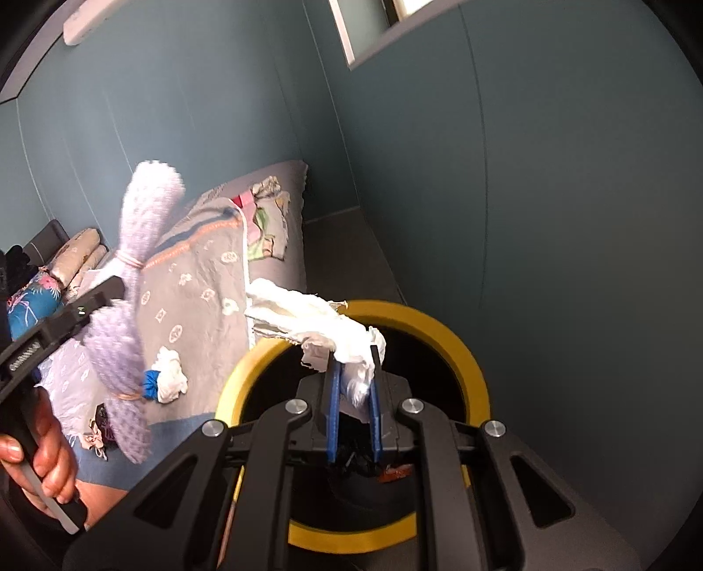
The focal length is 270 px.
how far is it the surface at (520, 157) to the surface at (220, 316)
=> around 52.2 cm
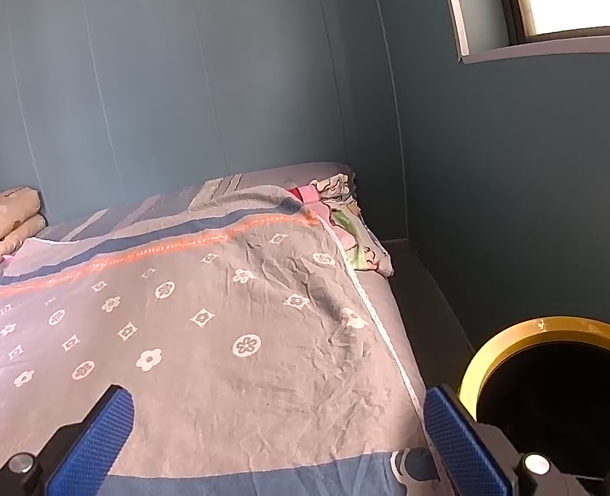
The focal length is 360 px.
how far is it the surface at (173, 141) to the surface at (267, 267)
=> around 133.3 cm
